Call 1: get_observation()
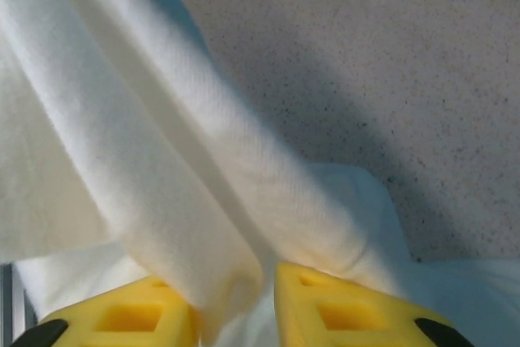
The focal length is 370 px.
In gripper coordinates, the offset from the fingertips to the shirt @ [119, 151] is 2 cm to the left, 4 cm up and 1 cm back.
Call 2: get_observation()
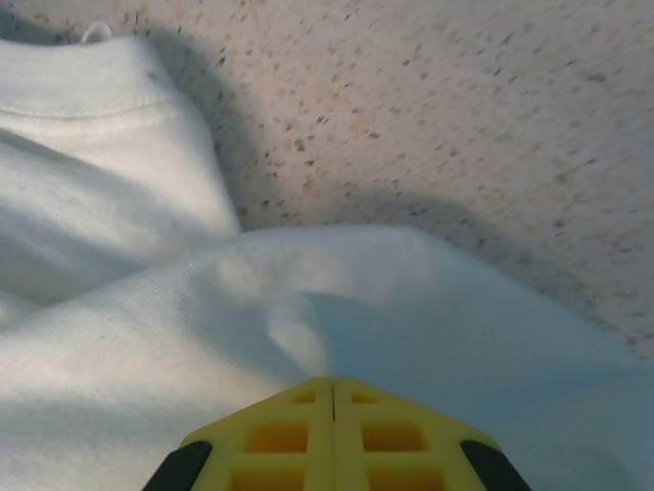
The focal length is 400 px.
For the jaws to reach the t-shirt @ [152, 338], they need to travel 4 cm to the left, 1 cm up and 1 cm forward.
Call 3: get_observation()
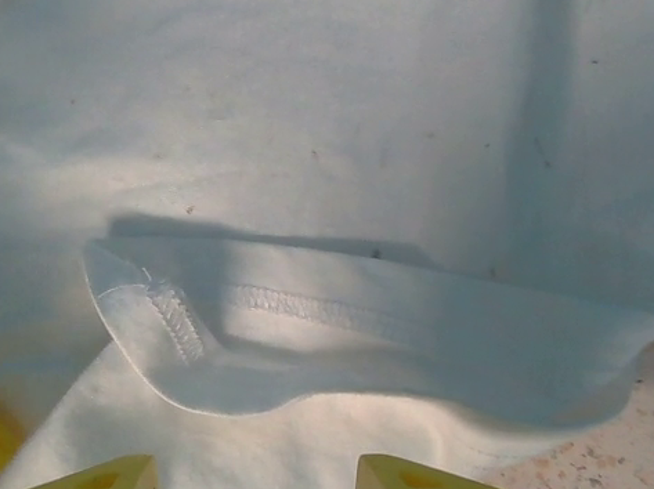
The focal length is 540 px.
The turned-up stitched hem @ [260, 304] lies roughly 7 cm from the fingertips.
